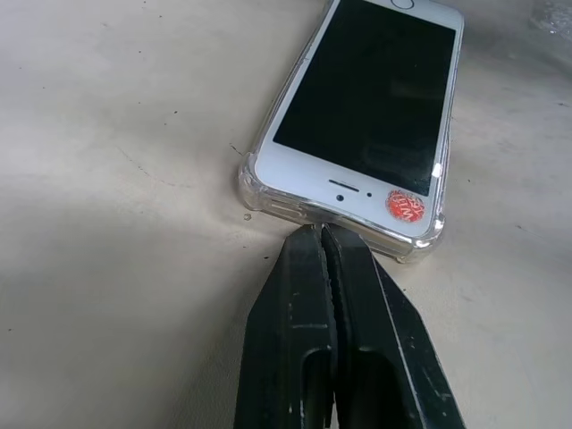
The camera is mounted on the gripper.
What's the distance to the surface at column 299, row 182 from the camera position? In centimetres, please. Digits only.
10.0

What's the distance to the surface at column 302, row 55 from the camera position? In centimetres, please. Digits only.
12.7

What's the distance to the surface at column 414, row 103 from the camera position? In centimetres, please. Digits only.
12.4

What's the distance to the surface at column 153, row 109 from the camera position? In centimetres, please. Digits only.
11.8

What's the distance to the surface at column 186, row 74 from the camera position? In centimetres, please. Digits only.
12.8

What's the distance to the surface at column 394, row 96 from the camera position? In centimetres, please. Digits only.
12.4

